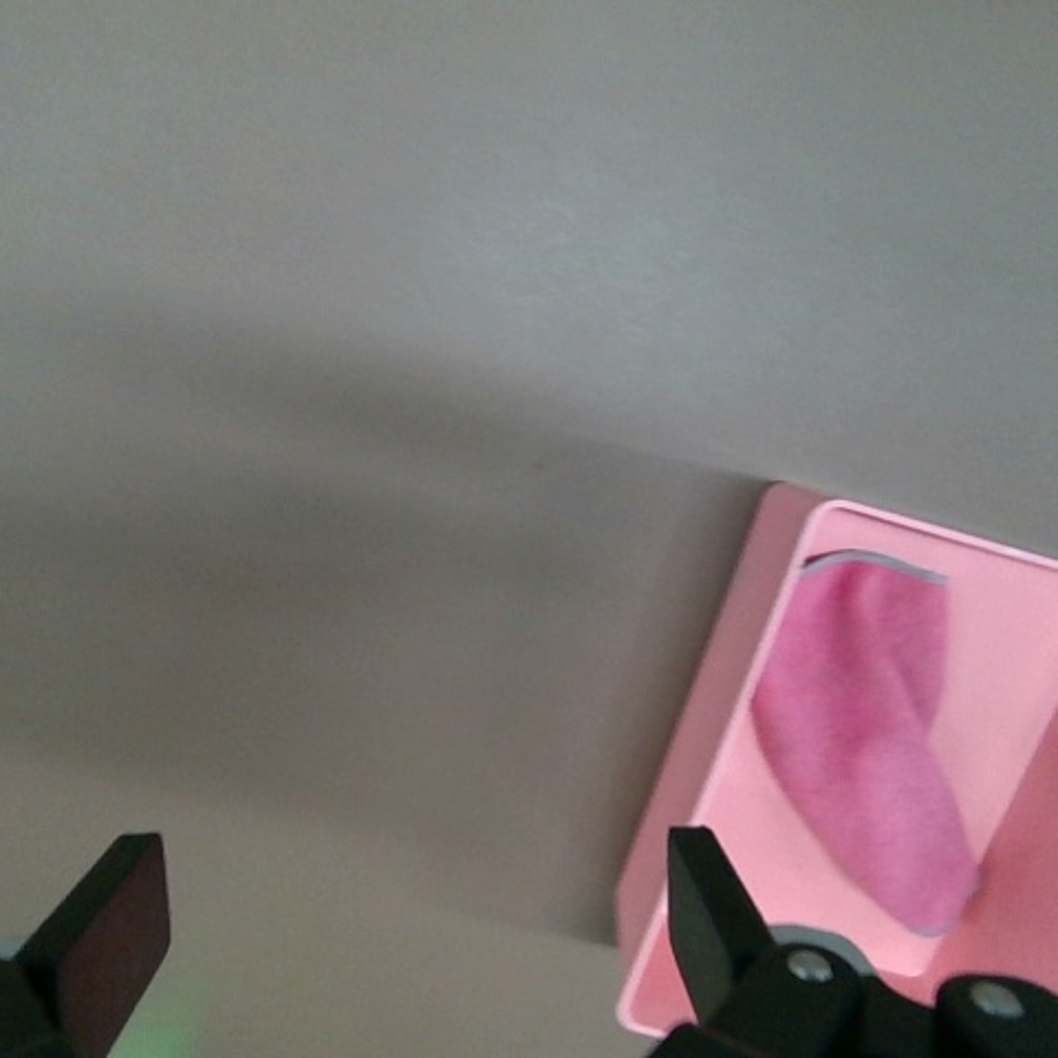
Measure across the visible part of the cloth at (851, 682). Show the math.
True size ≈ 22.2 cm
Endpoints: (839, 555), (874, 899)
Size in the image = √((874 - 839)² + (899 - 555)²) = 346 px
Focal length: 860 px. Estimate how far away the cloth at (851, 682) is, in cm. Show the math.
Distance = focal length · true size / size in the image = 860 · 22.2 / 346 = 55.2 cm
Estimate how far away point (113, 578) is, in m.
0.53
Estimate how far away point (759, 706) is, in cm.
52.2
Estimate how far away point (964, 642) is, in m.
0.53
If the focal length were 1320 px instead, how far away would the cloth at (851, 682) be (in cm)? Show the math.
Distance = focal length · true size / size in the image = 1320 · 22.2 / 346 = 84.7 cm
